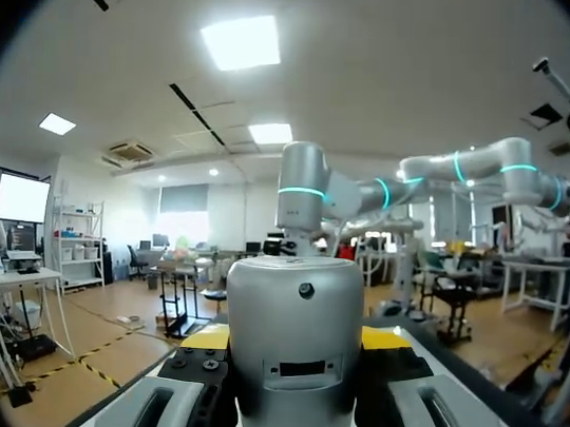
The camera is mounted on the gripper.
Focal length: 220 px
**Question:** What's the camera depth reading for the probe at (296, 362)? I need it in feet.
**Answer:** about 0.2 ft

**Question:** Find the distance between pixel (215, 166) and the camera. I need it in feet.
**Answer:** about 14.5 ft

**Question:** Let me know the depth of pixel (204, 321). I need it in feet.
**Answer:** about 7.8 ft

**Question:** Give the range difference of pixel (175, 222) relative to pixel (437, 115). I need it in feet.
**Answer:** about 8.4 ft

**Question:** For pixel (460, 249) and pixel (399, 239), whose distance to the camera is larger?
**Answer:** pixel (460, 249)

